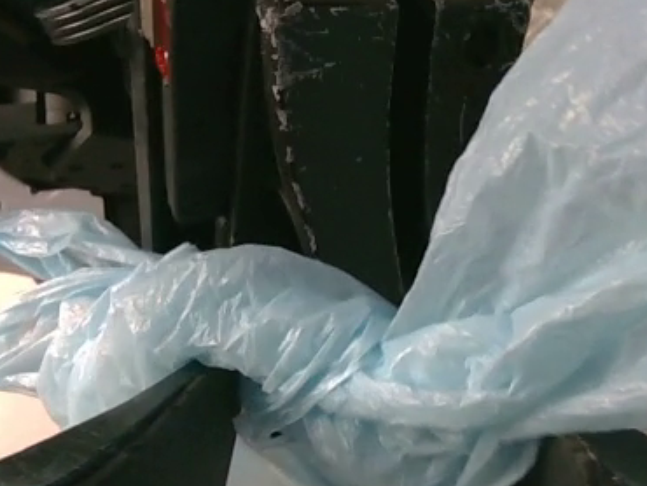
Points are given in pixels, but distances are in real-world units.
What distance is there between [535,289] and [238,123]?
5.7 cm

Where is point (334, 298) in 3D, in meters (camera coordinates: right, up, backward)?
(0.002, -0.010, -0.119)

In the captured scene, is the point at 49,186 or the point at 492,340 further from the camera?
the point at 49,186

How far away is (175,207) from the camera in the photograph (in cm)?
13.2

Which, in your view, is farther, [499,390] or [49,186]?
[49,186]

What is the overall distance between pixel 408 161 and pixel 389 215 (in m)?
0.010

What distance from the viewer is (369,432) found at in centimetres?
11.3

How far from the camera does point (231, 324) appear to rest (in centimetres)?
11.8

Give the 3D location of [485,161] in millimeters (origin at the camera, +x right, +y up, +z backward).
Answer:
(24, 12, -100)

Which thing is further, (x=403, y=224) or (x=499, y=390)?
(x=403, y=224)

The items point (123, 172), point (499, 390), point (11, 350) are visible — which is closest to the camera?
point (499, 390)

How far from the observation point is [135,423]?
3.91 inches

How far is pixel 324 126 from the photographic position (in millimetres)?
110

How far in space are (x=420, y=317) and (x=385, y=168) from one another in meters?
0.028

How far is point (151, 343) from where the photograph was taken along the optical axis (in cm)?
12.3

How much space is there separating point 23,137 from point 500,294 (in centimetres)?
18.2

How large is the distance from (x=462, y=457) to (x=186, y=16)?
81 mm

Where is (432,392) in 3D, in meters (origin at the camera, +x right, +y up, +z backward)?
(0.017, -0.023, -0.102)

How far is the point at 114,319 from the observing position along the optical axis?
0.421 feet

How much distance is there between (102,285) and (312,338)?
0.054 metres

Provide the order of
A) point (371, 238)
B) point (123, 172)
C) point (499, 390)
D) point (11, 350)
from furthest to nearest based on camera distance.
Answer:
point (123, 172)
point (11, 350)
point (371, 238)
point (499, 390)

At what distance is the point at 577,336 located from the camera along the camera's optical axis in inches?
3.63

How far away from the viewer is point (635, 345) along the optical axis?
0.299 ft
